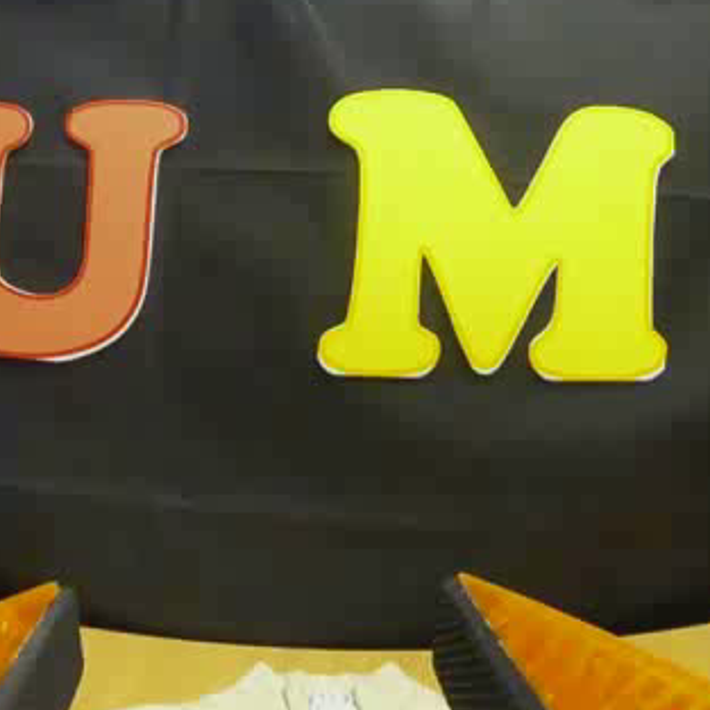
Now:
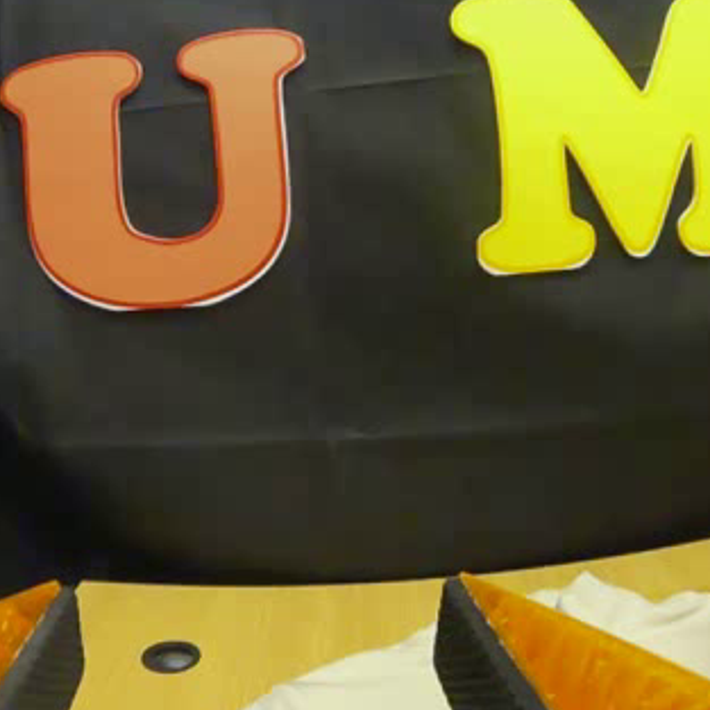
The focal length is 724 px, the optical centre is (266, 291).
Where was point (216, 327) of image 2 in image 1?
[66, 383]
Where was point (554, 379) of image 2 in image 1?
[378, 477]
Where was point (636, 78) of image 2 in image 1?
[510, 193]
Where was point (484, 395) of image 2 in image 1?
[306, 483]
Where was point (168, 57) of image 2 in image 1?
[59, 117]
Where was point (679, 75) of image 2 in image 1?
[557, 195]
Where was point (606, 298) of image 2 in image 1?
[448, 407]
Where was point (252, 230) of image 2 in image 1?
[110, 296]
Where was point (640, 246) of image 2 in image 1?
[486, 363]
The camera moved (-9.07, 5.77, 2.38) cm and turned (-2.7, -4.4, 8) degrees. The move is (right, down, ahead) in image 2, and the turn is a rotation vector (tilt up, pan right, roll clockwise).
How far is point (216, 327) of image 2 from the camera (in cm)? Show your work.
Same point in image 1: (66, 383)
Lens distortion: too large to triangulate
Depth by eye ≈ 71.0 cm
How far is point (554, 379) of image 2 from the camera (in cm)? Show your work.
Same point in image 1: (378, 477)
Lens distortion: too large to triangulate
Depth by eye ≈ 65.4 cm
